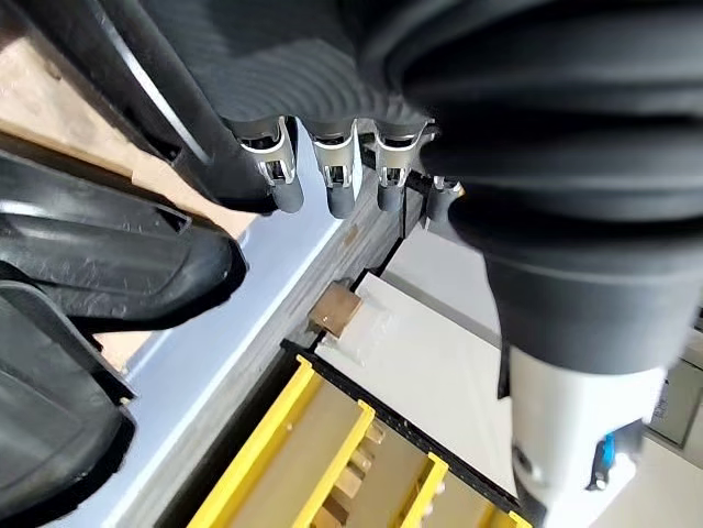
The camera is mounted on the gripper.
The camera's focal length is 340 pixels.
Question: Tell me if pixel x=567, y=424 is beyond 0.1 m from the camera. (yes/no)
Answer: yes

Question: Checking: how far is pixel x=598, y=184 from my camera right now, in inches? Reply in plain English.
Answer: The distance from the camera to pixel x=598, y=184 is 3.0 in.

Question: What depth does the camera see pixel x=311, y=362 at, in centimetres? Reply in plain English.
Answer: From the lens, pixel x=311, y=362 is about 139.4 cm away.

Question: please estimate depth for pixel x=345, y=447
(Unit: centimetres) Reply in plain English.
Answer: From the viewpoint of this photo, pixel x=345, y=447 is 133.9 cm away.

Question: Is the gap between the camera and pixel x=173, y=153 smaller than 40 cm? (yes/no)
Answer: yes

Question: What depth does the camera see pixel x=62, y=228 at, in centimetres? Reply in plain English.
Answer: The z-distance from the camera to pixel x=62, y=228 is 26.4 cm.

